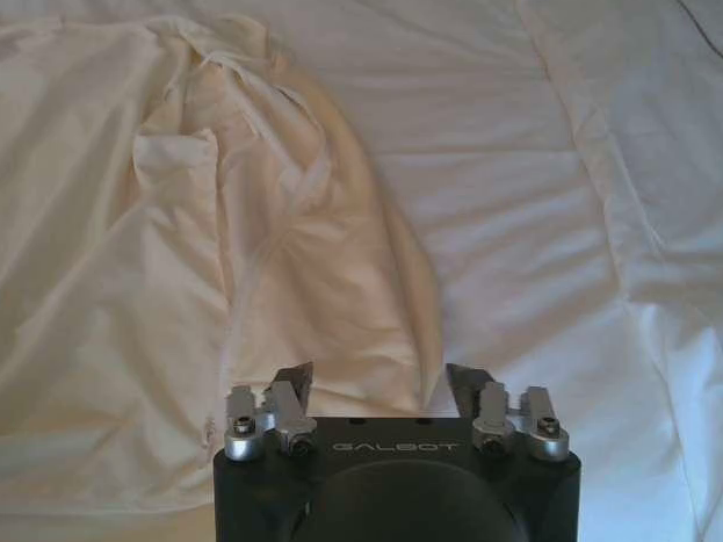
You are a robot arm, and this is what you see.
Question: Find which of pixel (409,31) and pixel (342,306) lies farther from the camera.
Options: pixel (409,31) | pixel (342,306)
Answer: pixel (409,31)

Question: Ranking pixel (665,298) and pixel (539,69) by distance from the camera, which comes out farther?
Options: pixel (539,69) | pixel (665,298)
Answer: pixel (539,69)

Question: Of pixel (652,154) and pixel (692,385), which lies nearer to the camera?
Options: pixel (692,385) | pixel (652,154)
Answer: pixel (692,385)

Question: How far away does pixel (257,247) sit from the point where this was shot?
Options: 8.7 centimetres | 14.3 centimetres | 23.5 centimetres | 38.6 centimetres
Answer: 38.6 centimetres

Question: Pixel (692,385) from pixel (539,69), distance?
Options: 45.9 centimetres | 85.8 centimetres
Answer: 45.9 centimetres

